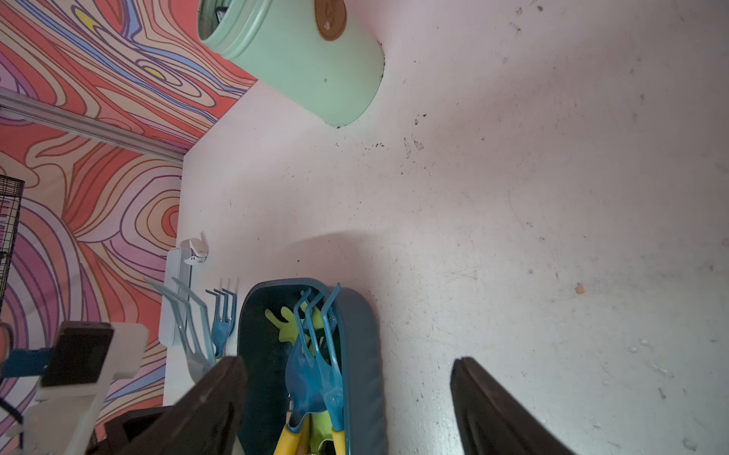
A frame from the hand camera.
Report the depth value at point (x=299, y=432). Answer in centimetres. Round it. 25 cm
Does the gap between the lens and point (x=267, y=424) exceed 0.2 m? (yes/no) yes
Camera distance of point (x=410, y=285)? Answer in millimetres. 238 mm
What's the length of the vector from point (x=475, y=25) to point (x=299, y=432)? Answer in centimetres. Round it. 39 cm
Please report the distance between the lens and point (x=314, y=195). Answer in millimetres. 345 mm
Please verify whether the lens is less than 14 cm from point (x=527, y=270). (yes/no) no
